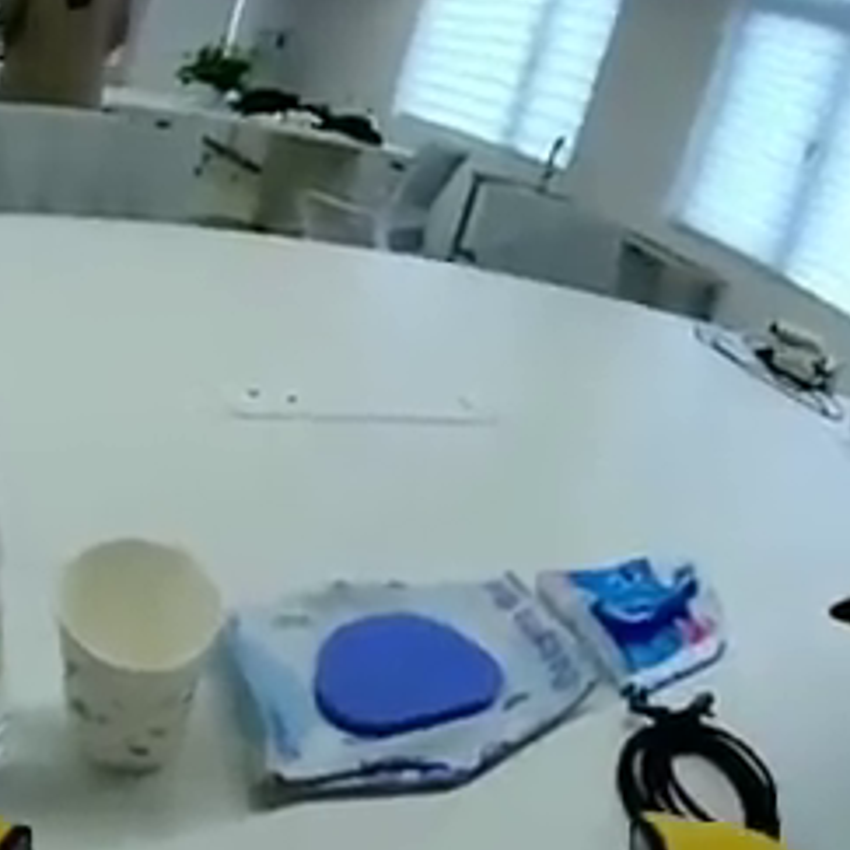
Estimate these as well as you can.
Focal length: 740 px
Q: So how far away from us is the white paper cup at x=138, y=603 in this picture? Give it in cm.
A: 26.9 centimetres, roughly.
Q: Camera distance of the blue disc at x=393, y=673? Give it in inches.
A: I'd say 14.5 inches.
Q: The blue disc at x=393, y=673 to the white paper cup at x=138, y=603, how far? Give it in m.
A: About 0.151 metres.
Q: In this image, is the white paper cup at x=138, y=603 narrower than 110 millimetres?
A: Yep.
